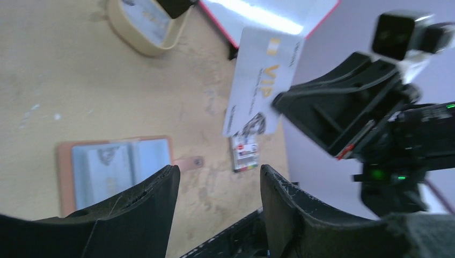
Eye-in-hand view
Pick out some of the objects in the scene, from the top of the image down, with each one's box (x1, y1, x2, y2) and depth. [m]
beige plastic container: [107, 0, 193, 56], 0.368 m
brown tray: [56, 135, 203, 217], 0.263 m
small white card: [86, 146, 134, 205], 0.289 m

